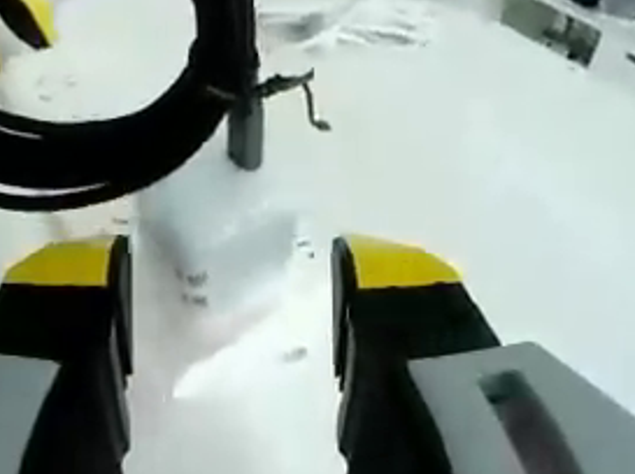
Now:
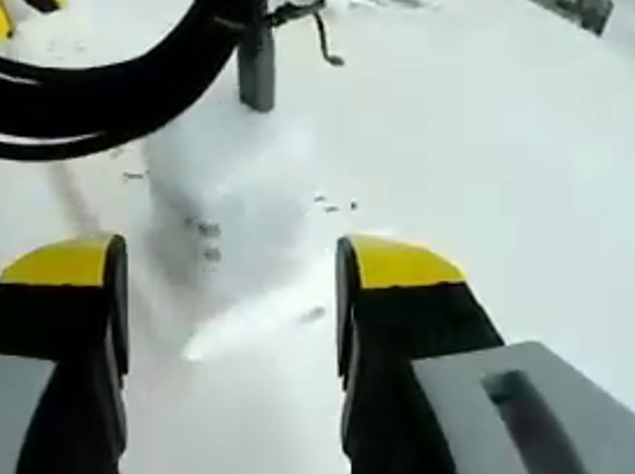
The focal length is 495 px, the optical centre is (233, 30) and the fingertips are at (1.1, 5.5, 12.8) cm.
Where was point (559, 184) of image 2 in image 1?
[542, 222]
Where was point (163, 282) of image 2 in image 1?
[152, 324]
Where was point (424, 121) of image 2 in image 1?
[410, 161]
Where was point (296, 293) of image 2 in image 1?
[280, 336]
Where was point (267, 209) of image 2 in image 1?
[252, 258]
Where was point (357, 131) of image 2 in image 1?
[343, 172]
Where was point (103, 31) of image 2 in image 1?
[94, 67]
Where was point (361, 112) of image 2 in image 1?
[350, 149]
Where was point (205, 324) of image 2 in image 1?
[193, 366]
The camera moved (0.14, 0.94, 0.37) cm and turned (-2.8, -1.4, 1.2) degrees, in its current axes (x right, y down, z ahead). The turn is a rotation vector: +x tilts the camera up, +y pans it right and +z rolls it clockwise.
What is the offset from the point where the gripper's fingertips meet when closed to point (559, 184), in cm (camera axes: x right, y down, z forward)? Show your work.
In image 1: (542, 222)
Lens distortion: too large to triangulate
Estimated depth ≈ 25.7 cm
Right of the camera ≈ 21.0 cm
Down from the camera ≈ 10.0 cm
From the fingertips = (right, down, depth) − fingertips = (21.0, 10.0, 25.7) − (1.1, 5.5, 12.8) = (19.9, 4.5, 12.9) cm
Between the fingers? no
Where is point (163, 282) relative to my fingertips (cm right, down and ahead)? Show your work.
In image 1: (152, 324)
Lens distortion: too large to triangulate
Estimated depth ≈ 15.6 cm
Right of the camera ≈ -2.4 cm
Down from the camera ≈ 8.8 cm
From the fingertips = (right, down, depth) − fingertips = (-2.4, 8.8, 15.6) − (1.1, 5.5, 12.8) = (-3.5, 3.3, 2.8) cm
Between the fingers? no
